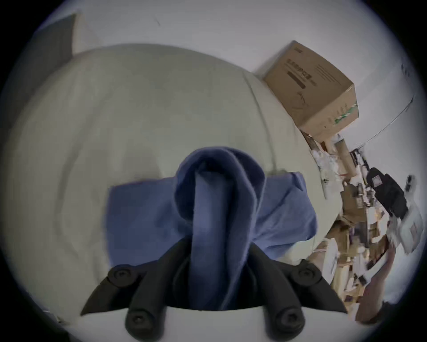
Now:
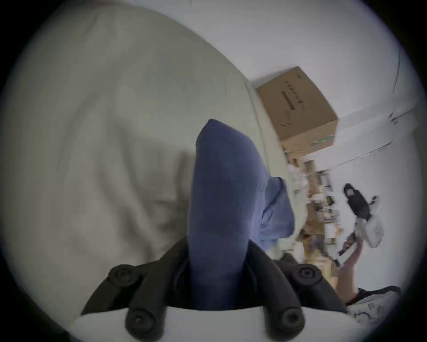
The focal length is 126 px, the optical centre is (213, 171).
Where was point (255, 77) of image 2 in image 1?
[259, 65]
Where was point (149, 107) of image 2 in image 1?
[115, 144]
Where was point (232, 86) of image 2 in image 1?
[221, 84]
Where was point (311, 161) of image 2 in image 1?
[342, 141]
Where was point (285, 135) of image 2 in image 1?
[303, 118]
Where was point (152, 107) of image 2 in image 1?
[117, 142]
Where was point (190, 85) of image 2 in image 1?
[159, 104]
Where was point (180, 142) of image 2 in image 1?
[143, 166]
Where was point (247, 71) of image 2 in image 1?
[245, 62]
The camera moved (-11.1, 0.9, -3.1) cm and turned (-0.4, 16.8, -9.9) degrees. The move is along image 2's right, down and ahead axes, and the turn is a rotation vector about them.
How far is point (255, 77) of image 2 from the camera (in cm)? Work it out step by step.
Same point in image 1: (259, 65)
Lens distortion: too large to triangulate
Estimated depth ≈ 87.8 cm
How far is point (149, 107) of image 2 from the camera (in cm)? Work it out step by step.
Same point in image 1: (115, 144)
Lens distortion: too large to triangulate
Estimated depth ≈ 14.8 cm
